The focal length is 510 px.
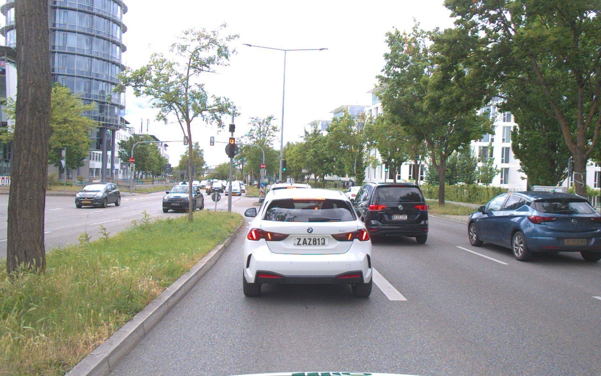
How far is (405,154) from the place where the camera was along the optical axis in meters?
42.7

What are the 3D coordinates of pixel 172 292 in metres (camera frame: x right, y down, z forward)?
(-1.71, 1.32, 6.51)

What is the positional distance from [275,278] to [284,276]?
134 millimetres

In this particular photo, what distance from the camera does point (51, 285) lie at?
224 inches

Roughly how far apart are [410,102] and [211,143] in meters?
30.1

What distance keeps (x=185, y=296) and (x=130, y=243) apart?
4.49 meters

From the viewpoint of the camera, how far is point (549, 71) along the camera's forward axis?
16942mm

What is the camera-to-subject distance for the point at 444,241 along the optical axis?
14.3 m

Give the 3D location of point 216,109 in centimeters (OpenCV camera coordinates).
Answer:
(-284, -229, 1610)

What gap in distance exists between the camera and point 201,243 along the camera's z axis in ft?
35.8

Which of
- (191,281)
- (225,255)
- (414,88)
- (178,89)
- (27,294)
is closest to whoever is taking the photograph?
(27,294)

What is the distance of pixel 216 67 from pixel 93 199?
18046mm

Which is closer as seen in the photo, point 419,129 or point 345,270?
point 345,270

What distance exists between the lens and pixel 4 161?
7132cm

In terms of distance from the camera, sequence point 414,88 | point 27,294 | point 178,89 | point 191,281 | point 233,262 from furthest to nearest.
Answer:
1. point 414,88
2. point 178,89
3. point 233,262
4. point 191,281
5. point 27,294

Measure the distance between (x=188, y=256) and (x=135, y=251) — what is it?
3.63 feet

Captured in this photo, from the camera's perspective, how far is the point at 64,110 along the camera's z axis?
5207cm

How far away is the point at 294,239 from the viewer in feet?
21.6

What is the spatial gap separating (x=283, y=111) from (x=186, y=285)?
32.4m

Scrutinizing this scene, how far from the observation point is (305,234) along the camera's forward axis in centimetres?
650

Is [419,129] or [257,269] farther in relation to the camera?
[419,129]

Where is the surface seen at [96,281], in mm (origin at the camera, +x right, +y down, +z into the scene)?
(-2506, 1106, 6059)

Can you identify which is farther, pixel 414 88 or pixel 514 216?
pixel 414 88
